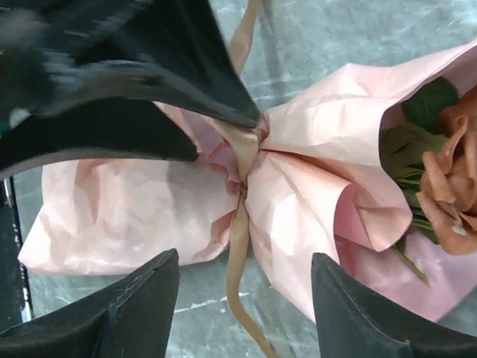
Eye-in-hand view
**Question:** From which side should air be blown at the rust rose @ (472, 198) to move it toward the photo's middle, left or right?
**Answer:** Right

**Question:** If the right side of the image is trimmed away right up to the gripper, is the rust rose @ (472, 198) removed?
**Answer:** Yes

